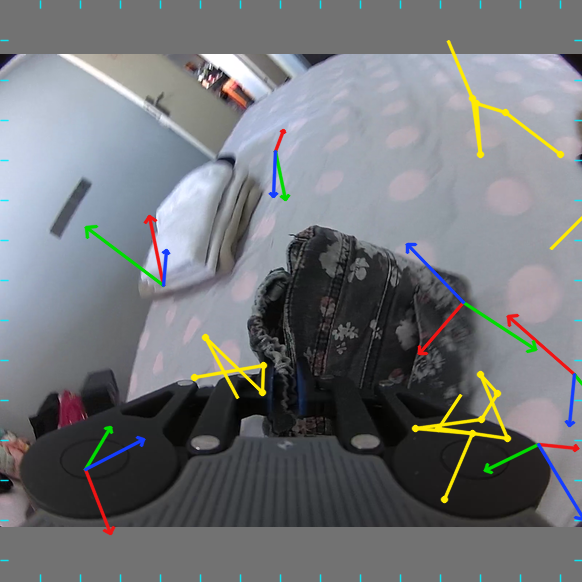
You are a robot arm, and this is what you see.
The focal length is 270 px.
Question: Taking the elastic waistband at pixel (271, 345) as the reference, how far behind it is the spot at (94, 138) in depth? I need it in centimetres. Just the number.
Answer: 109.9

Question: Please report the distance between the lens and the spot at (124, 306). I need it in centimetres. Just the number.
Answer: 150.2

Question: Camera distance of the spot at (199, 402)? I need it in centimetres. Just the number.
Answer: 8.2

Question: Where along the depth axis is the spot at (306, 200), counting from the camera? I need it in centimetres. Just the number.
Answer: 53.9

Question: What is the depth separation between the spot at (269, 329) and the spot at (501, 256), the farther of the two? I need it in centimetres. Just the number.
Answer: 11.5

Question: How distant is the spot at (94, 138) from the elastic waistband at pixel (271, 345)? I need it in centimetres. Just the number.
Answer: 203.5

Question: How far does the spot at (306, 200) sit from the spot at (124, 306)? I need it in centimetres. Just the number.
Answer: 147.2

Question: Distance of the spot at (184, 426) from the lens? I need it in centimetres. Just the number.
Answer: 7.1

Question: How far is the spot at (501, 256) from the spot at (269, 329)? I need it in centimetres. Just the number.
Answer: 30.4

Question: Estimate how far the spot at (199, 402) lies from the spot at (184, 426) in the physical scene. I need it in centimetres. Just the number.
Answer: 1.2

